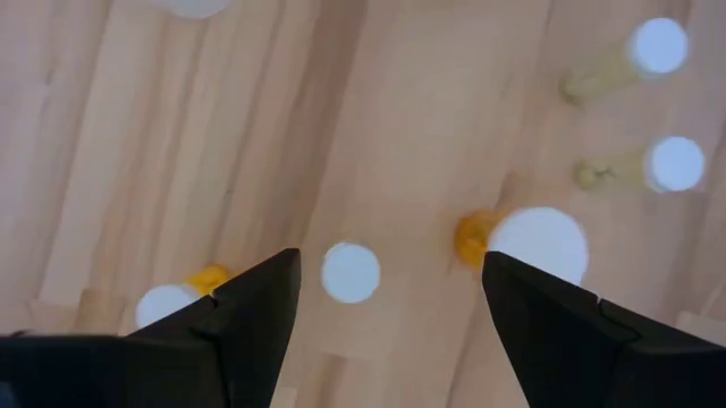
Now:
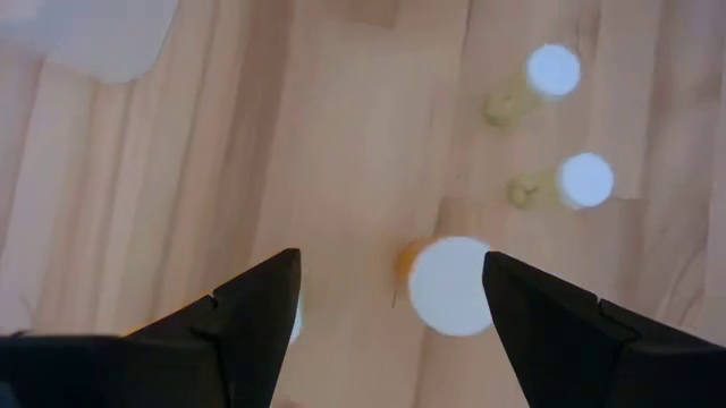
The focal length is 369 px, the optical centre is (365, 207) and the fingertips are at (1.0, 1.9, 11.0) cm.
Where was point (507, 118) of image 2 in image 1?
[586, 97]
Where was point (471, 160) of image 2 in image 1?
[542, 137]
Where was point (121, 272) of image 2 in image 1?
[181, 223]
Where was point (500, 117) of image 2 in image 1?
[580, 96]
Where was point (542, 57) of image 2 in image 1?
[649, 30]
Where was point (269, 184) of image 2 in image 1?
[336, 142]
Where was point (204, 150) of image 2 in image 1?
[273, 100]
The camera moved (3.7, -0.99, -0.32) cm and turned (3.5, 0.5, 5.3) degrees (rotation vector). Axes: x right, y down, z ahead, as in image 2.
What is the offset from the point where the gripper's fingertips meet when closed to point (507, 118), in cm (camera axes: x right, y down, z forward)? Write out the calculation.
In image 1: (586, 97)
Lens distortion: small
With the camera's turn undone = (586, 97) rotated by (-3.5, -0.5, -5.3) degrees = (568, 102)
Disparity in x = 568 − 507 = 61 px
Pixels from centre = 568 − 365 = 203 px
Depth = (focal length × move right − pixels from centre × move ahead) ÷ disparity = (369 × 3.7 − 203 × (-0.32)) ÷ 61 = (1365.3 − (-64.96)) ÷ 61 = 1430.26 ÷ 61 = 23.4 cm
Right of the camera ≈ 9.1 cm
Down from the camera ≈ -5.8 cm
From the fingertips = (right, down, depth) − fingertips = (9.1, -5.8, 23.4) − (1.0, 1.9, 11.0) = (8.1, -7.7, 12.4) cm
Between the fingers? no
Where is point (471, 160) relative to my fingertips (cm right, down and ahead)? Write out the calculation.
In image 1: (542, 137)
Lens distortion: small
With the camera's turn undone = (542, 137) rotated by (-3.5, -0.5, -5.3) degrees = (530, 145)
Disparity in x = 530 − 471 = 59 px
Pixels from centre = 530 − 365 = 165 px
Depth = (focal length × move right − pixels from centre × move ahead) ÷ disparity = (369 × 3.7 − 165 × (-0.32)) ÷ 59 = (1365.3 − (-52.8)) ÷ 59 = 1418.1 ÷ 59 = 24.0 cm
Right of the camera = (x − centre x) × depth ÷ focal length = (471 − 365) × 24.0 ÷ 369 = 6.9 cm
Down from the camera = (y − centre y) × depth ÷ focal length = (160 − 207) × 24.0 ÷ 369 = -3.1 cm
From the fingertips = (right, down, depth) − fingertips = (6.9, -3.1, 24.0) − (1.0, 1.9, 11.0) = (5.9, -5.0, 13.0) cm
Between the fingers? no
